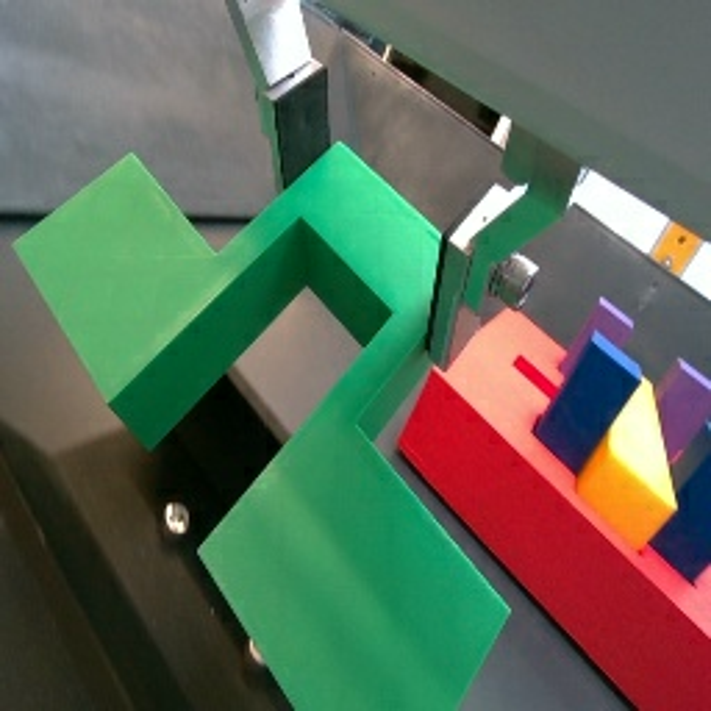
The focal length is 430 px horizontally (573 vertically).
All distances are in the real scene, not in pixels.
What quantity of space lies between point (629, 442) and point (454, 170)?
0.371 m

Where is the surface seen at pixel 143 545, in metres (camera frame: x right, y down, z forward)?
(-0.078, 0.054, 0.164)

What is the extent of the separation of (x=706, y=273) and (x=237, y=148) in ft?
1.902

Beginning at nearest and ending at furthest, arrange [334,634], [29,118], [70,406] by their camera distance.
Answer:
[334,634] → [70,406] → [29,118]

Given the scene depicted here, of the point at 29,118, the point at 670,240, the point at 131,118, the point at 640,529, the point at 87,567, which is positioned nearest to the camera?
the point at 87,567

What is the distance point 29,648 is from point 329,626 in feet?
0.336

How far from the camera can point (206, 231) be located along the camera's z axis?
368 millimetres

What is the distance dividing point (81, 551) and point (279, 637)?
0.273 ft

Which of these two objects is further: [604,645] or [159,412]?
[604,645]

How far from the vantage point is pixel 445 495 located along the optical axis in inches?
10.82

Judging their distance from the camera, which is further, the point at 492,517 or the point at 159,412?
the point at 492,517

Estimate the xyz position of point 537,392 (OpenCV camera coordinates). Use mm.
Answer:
(142, 21, 323)

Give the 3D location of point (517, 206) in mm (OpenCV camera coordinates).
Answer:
(38, -25, 96)

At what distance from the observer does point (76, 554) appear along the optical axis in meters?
0.136

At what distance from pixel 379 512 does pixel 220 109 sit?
1.233 feet

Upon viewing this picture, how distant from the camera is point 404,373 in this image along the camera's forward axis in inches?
5.27

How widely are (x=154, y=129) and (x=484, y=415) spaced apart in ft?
0.974

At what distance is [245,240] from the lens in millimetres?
145

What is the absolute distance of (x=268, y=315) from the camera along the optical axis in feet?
0.529

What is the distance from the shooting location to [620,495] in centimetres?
23.4

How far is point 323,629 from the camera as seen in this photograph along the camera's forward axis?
0.102m

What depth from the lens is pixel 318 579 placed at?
10.6cm

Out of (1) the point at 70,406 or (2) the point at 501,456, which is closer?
(1) the point at 70,406
